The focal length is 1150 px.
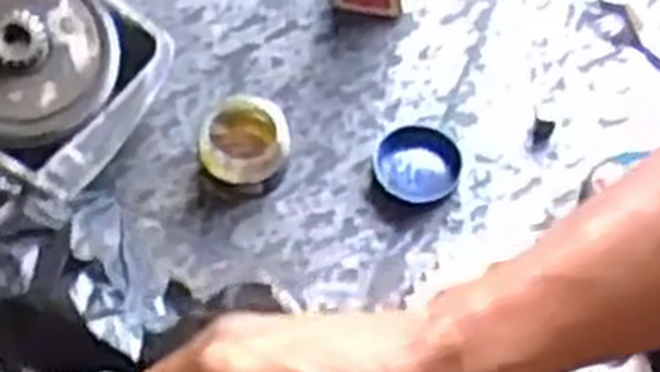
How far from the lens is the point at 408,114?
0.823 metres

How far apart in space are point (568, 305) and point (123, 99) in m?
0.446

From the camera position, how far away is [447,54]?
0.849 meters

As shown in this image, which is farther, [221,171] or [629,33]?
[629,33]

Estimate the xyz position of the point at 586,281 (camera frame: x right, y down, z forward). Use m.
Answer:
(0.088, 0.033, 0.391)

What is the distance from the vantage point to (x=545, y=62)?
846 mm

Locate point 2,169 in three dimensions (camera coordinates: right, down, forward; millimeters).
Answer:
(-209, -10, 742)

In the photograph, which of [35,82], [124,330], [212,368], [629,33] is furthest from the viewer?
[629,33]

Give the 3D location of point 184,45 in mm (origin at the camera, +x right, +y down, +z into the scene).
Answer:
(-106, -102, 846)

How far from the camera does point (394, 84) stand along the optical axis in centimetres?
83.3

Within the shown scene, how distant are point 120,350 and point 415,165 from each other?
29.6cm

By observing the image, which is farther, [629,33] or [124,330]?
[629,33]

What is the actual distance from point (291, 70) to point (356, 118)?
6.0 centimetres

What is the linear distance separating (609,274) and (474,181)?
407 millimetres

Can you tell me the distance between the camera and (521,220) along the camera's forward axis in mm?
781

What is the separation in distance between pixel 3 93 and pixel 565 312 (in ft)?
1.544

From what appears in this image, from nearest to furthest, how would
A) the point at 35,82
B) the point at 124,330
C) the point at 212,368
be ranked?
the point at 212,368, the point at 124,330, the point at 35,82

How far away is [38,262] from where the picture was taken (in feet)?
1.914

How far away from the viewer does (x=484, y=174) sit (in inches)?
31.46

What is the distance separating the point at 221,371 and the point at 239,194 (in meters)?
0.401

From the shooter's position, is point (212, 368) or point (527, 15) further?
point (527, 15)

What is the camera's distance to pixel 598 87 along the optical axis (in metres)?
0.838

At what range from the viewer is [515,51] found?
0.851 meters
